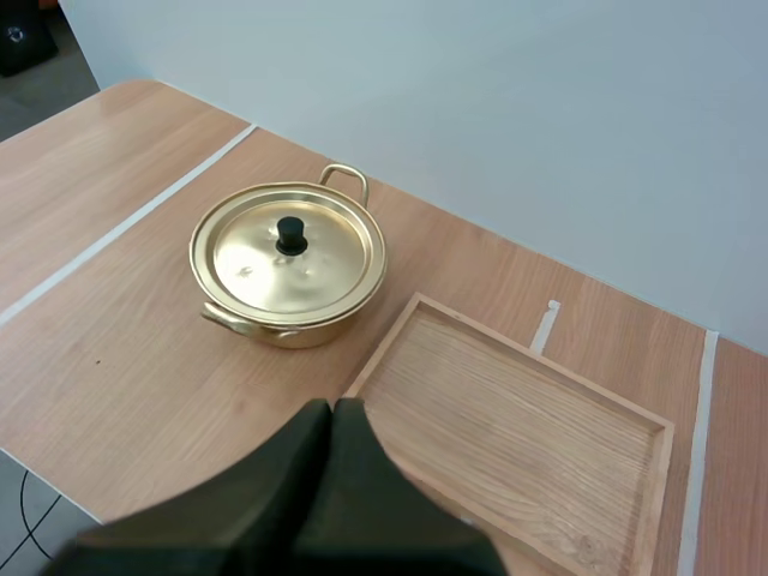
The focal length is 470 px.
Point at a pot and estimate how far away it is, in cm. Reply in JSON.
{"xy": [289, 258], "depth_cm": 40.2}
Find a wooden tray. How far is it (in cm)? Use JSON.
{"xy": [516, 407], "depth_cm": 41.6}
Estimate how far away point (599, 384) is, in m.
0.448
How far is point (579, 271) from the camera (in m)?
0.533
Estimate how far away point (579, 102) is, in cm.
40.3
